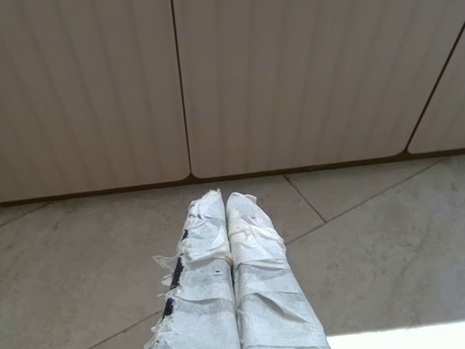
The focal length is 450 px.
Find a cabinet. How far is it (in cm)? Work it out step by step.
Location: (297, 74)
Endpoints: (182, 81), (435, 81)
Span in pixels = 435 - 182 = 253 px
Real span ≈ 42.0 cm
Depth = focal length * real span / span in pixels = 450 * 42.0 / 253 = 74.7 cm
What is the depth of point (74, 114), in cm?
72.2
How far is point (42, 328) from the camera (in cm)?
78.8
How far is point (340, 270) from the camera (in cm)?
81.4
